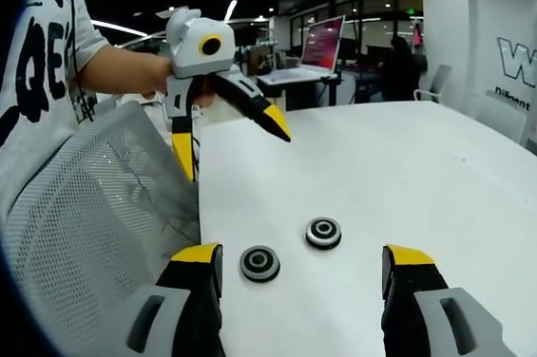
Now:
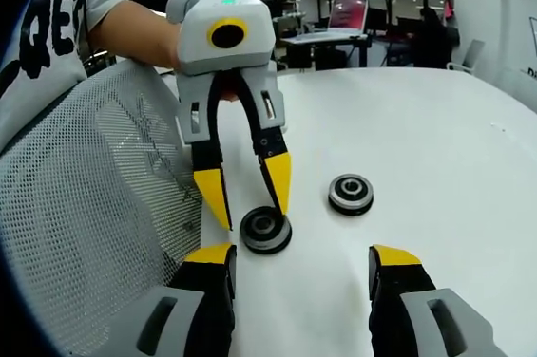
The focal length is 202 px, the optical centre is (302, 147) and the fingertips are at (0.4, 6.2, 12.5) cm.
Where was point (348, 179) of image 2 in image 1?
[321, 222]
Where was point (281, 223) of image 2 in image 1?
[272, 258]
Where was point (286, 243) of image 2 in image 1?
[276, 274]
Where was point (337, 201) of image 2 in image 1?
[313, 239]
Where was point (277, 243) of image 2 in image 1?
[269, 274]
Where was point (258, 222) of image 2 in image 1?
[254, 258]
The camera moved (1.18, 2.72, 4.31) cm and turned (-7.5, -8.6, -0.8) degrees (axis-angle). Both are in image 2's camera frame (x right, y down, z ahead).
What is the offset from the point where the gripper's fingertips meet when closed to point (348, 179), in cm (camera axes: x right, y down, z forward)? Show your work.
Same point in image 1: (321, 222)
Lens distortion: too large to triangulate
Depth ≈ 18.7 cm
Right of the camera ≈ 4.4 cm
Down from the camera ≈ 3.1 cm
From the fingertips = (right, down, depth) - fingertips = (4.4, 3.1, 18.7) - (0.4, 6.2, 12.5) = (4.0, -3.1, 6.2) cm
Between the fingers? no
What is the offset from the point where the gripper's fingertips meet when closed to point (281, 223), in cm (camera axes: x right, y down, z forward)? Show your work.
Same point in image 1: (272, 258)
Lens distortion: too large to triangulate
Depth ≈ 15.5 cm
Right of the camera ≈ -1.7 cm
Down from the camera ≈ 6.2 cm
From the fingertips = (right, down, depth) - fingertips = (-1.7, 6.2, 15.5) - (0.4, 6.2, 12.5) = (-2.1, 0.0, 3.0) cm
Between the fingers? no
